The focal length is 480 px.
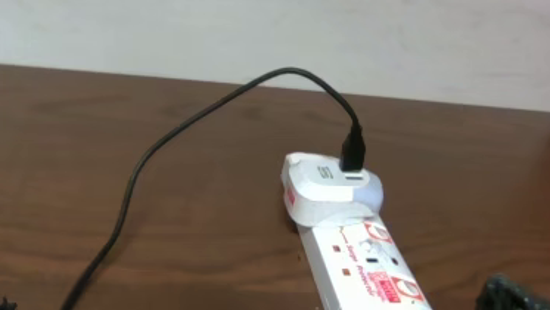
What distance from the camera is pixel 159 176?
1.376 feet

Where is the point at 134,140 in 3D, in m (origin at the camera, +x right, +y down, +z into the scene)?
(-0.139, -0.014, 0.461)

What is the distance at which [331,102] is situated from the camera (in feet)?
2.067

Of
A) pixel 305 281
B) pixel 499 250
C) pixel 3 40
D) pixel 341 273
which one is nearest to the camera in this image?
pixel 341 273

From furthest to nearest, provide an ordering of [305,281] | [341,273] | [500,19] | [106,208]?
[500,19], [106,208], [305,281], [341,273]

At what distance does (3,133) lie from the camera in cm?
43.0

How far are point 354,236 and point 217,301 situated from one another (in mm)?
109

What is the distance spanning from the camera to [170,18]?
56.7cm

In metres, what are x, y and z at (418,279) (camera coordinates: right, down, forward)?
(0.105, 0.093, 0.371)

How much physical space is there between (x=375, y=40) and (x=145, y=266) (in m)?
0.436

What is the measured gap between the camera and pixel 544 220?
0.480 m

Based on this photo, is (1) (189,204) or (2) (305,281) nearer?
(2) (305,281)

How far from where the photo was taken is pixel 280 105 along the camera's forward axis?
594 mm

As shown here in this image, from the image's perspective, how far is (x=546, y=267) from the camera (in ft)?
1.363

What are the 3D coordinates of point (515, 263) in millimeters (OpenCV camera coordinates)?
(194, 88, 411)

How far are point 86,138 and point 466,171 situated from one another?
39.8cm

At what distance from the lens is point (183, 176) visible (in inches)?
16.79

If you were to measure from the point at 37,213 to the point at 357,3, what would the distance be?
442mm

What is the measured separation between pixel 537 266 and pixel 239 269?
0.251 metres

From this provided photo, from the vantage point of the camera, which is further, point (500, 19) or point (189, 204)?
point (500, 19)

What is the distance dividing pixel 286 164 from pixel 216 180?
7.1cm

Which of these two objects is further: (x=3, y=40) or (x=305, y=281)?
(x=3, y=40)

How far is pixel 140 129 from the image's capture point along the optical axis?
48.3cm
